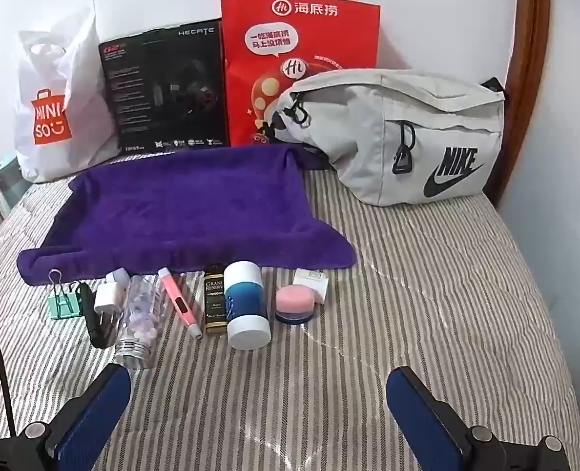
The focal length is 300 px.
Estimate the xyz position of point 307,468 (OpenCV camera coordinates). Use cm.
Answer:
(1.8, 16.8, 17.1)

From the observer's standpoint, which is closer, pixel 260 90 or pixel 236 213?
pixel 236 213

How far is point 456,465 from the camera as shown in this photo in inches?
2.00

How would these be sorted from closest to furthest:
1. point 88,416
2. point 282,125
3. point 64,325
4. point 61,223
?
point 88,416, point 64,325, point 61,223, point 282,125

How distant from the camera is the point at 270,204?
39.0cm

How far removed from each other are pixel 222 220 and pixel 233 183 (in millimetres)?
83

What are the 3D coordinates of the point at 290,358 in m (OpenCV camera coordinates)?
(0.001, 0.104, 0.241)

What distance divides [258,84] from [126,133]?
0.861ft

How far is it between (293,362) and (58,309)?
0.836ft

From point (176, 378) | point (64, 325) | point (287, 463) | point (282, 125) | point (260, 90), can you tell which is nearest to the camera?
point (287, 463)

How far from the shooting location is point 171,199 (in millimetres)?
394

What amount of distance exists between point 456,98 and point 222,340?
465mm

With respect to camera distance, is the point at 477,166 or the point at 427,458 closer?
the point at 427,458

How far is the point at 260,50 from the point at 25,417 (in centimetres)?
53.7

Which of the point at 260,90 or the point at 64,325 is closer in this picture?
the point at 64,325

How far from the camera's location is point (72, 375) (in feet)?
0.669

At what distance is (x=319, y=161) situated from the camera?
459 mm

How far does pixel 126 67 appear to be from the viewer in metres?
0.392

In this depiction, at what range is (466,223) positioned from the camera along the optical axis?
40.3cm

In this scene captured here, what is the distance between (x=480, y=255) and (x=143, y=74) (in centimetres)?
57.9

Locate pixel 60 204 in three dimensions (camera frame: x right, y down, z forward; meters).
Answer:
(-0.387, -0.070, 0.404)

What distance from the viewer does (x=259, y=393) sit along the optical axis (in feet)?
0.710

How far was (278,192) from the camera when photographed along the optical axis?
0.413 metres
